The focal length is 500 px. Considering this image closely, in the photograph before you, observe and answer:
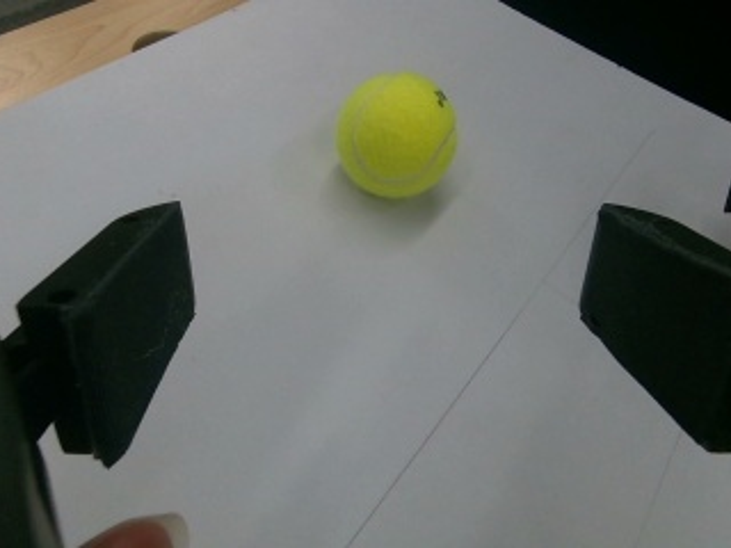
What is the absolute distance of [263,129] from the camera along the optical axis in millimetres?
307

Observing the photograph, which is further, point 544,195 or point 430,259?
point 544,195

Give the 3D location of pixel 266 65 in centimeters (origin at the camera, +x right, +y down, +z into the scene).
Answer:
(-7.0, -14.7, 34.4)

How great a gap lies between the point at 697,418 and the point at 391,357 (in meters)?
0.16

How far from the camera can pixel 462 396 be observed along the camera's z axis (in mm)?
229

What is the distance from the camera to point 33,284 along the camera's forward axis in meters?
0.22

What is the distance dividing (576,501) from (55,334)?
21.5 cm

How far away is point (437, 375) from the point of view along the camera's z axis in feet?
0.76

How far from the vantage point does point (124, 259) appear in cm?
7.6

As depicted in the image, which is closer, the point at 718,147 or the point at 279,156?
the point at 279,156

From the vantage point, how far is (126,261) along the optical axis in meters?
0.08

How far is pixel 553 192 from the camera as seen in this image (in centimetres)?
31.9

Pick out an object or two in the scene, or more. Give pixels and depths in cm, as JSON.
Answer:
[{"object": "yellow tennis ball", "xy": [398, 135], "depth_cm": 24.3}]

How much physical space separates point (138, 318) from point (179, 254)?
0.059 ft

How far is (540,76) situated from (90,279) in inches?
15.51

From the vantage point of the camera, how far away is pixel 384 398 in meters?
0.22

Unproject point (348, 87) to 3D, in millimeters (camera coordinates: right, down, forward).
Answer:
(-12, -130, 344)

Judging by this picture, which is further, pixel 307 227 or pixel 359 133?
pixel 307 227
